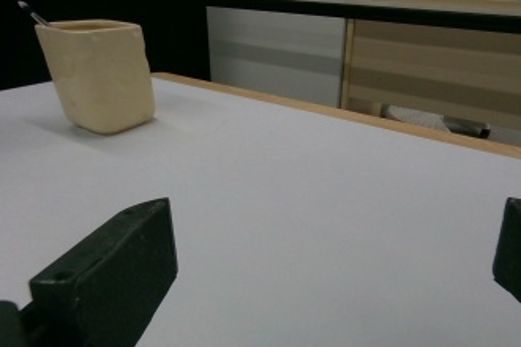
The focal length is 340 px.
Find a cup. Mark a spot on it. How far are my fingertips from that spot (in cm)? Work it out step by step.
Where the fingertips would meet: at (331, 209), depth: about 11.2 cm
Cup: at (92, 48), depth: about 33.8 cm
Ahead = object depth - fingertip depth = 33.8 - 11.2 = 22.6 cm
Right of the fingertips: about -21.9 cm
Down from the fingertips: about -14.7 cm
Total distance = sqrt(ahead^2 + right^2 + down^2) = sqrt(22.6^2 + (-21.9)^2 + (-14.7)^2) = 34.7 cm
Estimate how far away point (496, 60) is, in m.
1.23
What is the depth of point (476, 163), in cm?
35.7
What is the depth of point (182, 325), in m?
0.18
